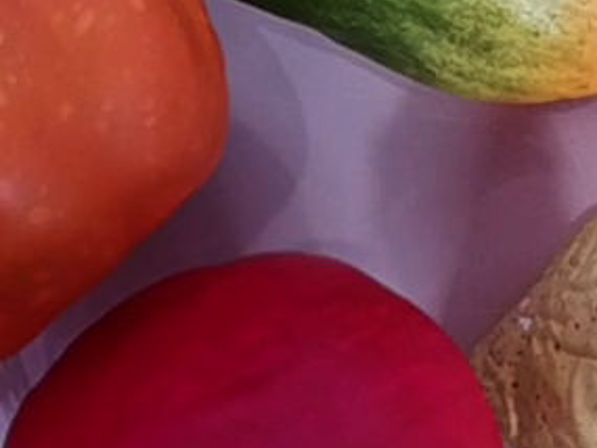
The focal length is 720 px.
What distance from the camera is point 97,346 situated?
87 mm

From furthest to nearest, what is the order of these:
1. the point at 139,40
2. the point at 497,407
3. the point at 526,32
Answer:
the point at 497,407, the point at 526,32, the point at 139,40

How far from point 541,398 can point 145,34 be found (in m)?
0.089

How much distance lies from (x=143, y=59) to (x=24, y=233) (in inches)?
0.87

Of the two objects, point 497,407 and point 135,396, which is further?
point 497,407

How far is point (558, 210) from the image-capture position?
152mm

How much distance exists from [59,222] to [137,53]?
2.0 cm

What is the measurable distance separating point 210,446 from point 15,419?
2.9 cm

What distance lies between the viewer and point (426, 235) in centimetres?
14.8

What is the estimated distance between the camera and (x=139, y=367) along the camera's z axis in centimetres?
8.2

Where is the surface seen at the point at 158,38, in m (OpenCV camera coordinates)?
(-0.015, -0.020, 0.075)

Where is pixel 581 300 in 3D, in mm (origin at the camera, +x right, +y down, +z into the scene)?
(47, 13, 113)

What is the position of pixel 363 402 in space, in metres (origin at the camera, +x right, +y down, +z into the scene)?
(0.007, 0.020, 0.080)

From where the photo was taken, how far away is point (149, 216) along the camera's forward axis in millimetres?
81

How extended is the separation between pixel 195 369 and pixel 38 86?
0.036 metres

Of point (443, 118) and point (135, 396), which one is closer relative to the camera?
point (135, 396)

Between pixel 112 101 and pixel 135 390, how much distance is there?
3.3 cm

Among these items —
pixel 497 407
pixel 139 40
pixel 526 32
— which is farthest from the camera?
pixel 497 407

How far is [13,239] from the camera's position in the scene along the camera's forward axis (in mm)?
67

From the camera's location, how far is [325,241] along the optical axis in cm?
14.6

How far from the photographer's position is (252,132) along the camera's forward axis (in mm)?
143

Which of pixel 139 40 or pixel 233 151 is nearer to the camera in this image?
pixel 139 40

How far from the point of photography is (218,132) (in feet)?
0.291
